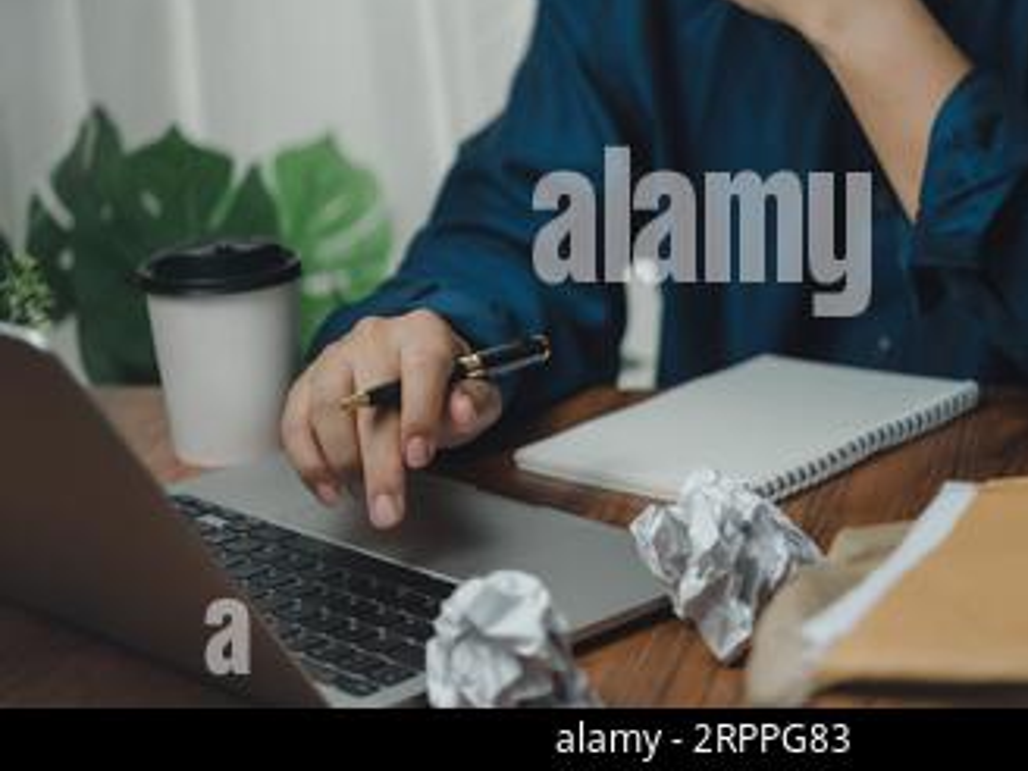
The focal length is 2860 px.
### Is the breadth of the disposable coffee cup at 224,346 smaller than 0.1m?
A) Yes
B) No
A)

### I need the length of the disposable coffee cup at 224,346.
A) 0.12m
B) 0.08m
A)

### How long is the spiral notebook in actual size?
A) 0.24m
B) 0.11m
A)

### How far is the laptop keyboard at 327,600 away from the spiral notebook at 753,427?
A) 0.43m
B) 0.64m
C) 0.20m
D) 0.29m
D)

